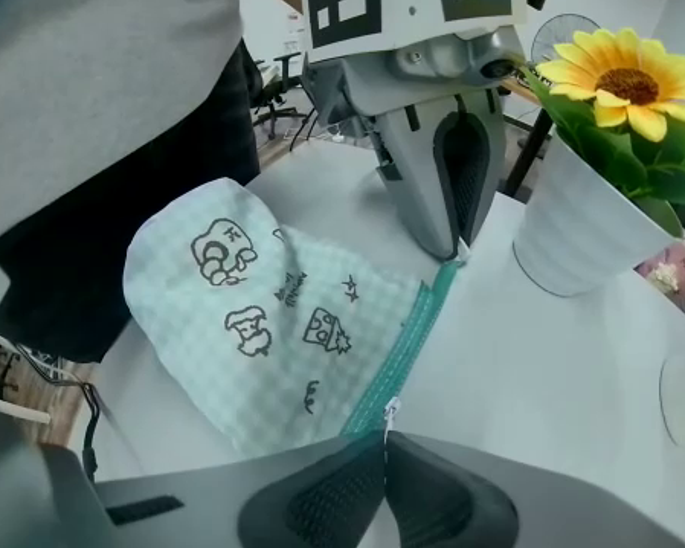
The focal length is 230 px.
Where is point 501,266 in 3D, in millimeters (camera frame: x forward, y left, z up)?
(156, -124, 10)

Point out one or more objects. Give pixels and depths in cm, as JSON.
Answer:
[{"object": "checked pouch", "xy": [267, 313], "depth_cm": 10.4}]

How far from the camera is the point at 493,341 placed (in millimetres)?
123

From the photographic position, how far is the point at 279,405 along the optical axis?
0.087m

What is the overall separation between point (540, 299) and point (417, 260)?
0.103 meters

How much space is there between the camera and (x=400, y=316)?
127 millimetres

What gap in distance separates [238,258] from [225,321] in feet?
0.141

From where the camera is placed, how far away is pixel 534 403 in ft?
0.312

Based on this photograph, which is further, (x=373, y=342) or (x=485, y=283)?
(x=485, y=283)

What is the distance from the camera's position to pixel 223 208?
0.425ft

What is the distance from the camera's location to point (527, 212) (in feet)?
0.458

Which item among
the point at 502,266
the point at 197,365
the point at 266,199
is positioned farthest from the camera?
the point at 266,199

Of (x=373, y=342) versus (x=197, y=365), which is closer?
(x=197, y=365)

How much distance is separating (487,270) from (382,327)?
9.9cm

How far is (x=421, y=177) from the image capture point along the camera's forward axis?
0.118 m

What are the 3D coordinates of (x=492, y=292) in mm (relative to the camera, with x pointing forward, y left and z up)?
(144, -107, -10)

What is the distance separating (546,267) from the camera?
127 mm

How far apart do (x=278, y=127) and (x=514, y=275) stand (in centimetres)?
224.1
